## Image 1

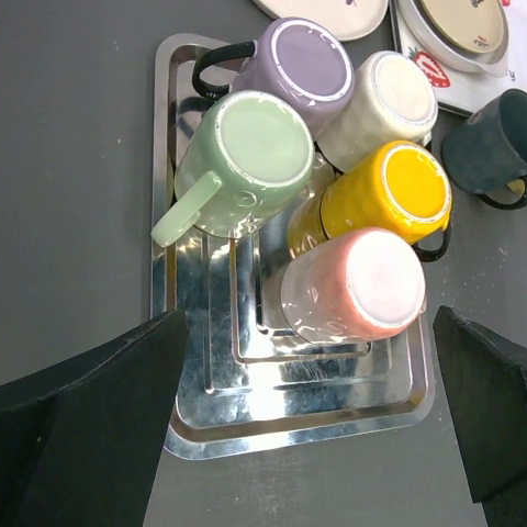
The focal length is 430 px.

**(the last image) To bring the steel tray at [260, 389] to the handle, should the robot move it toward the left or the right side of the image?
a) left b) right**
a

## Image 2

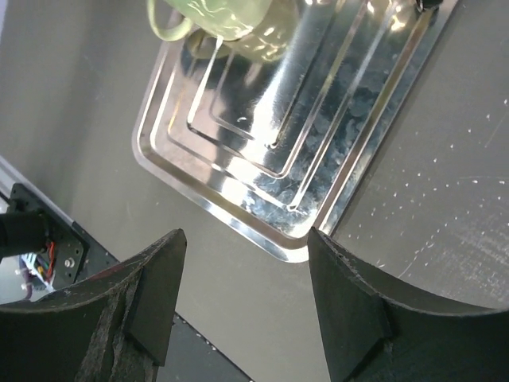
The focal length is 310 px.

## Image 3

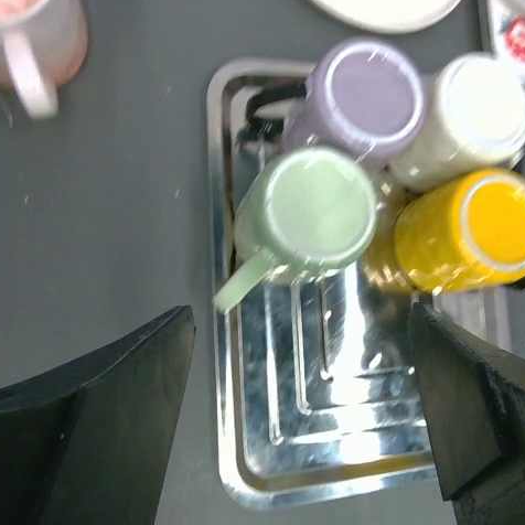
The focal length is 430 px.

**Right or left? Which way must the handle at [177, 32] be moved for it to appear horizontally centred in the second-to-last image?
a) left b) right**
b

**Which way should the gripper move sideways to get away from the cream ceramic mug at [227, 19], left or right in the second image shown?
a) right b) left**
a

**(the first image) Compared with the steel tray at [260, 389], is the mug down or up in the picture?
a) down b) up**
b

